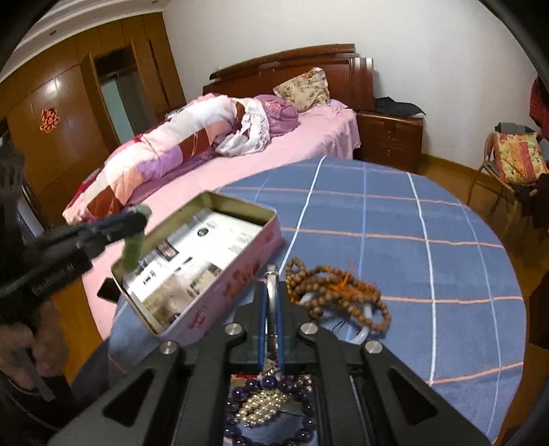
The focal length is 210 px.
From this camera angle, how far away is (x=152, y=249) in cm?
28.9

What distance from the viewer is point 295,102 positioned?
142.5cm

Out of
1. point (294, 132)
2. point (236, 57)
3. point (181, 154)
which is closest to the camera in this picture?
point (181, 154)

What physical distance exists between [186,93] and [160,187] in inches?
105.76

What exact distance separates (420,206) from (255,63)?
2.267m

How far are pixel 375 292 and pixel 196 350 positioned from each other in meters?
0.175

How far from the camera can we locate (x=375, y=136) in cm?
135.5

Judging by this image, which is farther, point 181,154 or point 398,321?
point 181,154

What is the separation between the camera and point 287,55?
4.741ft

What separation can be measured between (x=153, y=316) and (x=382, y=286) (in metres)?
0.272

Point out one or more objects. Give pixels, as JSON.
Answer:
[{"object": "thin silver-coloured metal band", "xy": [271, 285]}, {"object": "clear bangle", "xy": [360, 335]}]

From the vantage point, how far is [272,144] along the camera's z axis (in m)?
1.029

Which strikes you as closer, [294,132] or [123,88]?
[294,132]

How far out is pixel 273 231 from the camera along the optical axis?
10.11 inches

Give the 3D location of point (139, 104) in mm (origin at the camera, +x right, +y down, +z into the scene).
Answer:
(-1888, -1909, 2227)

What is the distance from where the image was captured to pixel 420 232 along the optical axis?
0.236 meters

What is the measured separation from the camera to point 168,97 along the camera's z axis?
2.400 m

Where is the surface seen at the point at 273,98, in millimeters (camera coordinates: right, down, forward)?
(38, -910, 1194)
